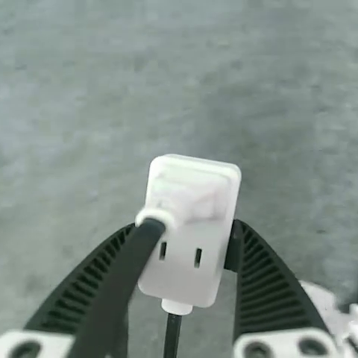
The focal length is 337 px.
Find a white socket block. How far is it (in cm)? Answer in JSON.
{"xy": [192, 195], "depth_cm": 11.8}
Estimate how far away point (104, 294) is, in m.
0.081
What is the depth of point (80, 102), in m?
0.199
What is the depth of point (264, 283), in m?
0.096
